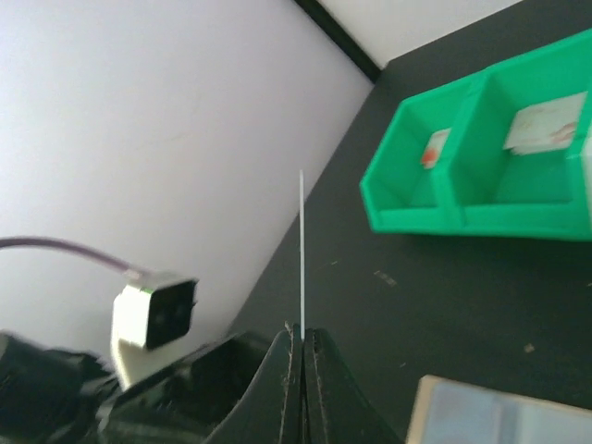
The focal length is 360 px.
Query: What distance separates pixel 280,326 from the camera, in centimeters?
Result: 57.2 centimeters.
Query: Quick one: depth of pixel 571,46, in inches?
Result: 12.7 inches.
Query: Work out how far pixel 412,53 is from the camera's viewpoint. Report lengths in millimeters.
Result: 757 millimeters.
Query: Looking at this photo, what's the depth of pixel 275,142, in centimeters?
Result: 78.5 centimeters.
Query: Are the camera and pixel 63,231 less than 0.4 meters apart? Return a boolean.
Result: False
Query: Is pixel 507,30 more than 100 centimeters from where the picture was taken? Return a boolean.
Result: False
